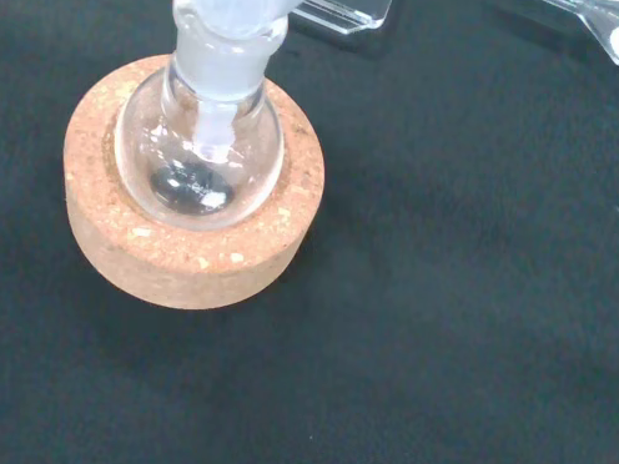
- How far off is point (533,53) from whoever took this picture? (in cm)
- Looking through the camera, point (533,53) is about 33.0 centimeters away.
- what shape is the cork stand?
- round, like a thick ring
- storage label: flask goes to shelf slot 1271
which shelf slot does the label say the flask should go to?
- it should go to shelf slot 1271.
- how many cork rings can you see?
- just one
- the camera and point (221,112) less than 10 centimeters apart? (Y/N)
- N
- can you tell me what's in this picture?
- a clear glass flask sits in a cork ring on a dark surface, with bits of clear plastic or glass items at the top edge.
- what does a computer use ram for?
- short-term working memory
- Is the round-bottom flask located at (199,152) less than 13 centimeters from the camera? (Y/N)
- N
